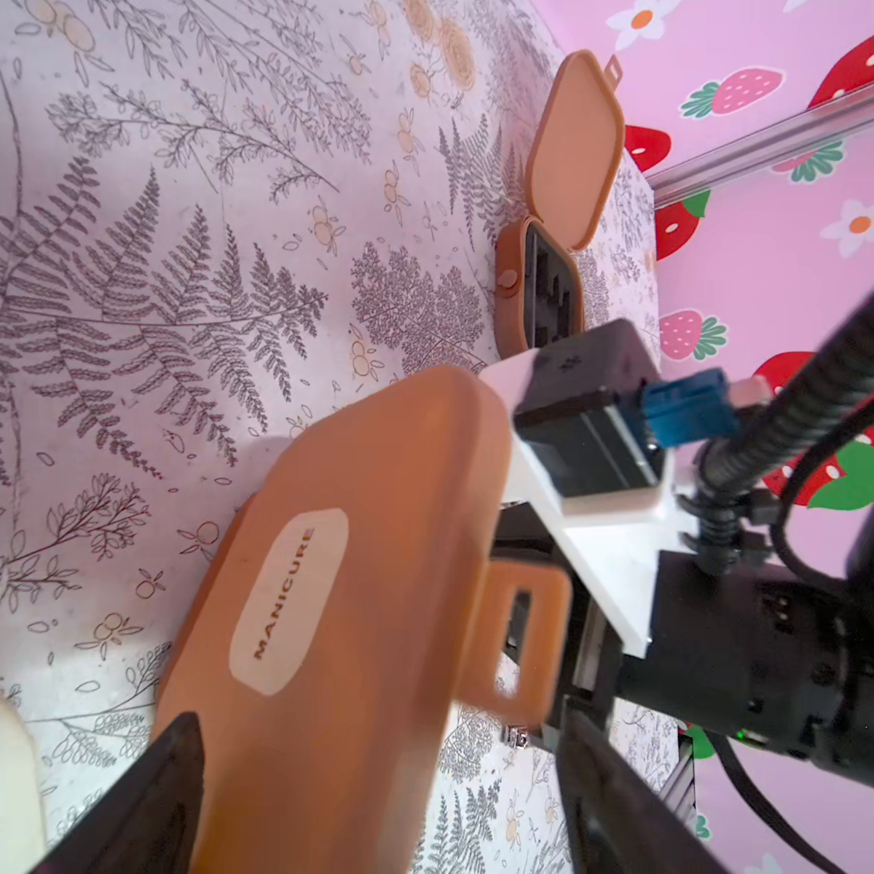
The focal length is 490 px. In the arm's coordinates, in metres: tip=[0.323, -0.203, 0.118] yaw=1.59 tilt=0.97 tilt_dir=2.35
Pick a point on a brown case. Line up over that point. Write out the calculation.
Brown case: pixel (575, 153)
Going straight down, the gripper lands at: (172, 642)
Error right in the image ~ 0.287 m
Error up in the image ~ 0.309 m
Image right, in the arm's axes = (cos(yaw), sin(yaw)) = (cos(1.59), sin(1.59)) = (-0.019, 1.000)
Image up, in the arm's axes = (-sin(yaw), cos(yaw)) = (-1.000, -0.019)
Move = error right * image right + error up * image up = 0.287 * (-0.019, 1.000) + 0.309 * (-1.000, -0.019) = (-0.314, 0.281) m
New position = tip + move = (0.323, -0.203) + (-0.314, 0.281) = (0.009, 0.078) m
Distance to move = sqrt((-0.314)**2 + 0.281**2) = 0.421 m
Lined up before moving (within 0.02 m)? 0.421 >= 0.02, so no
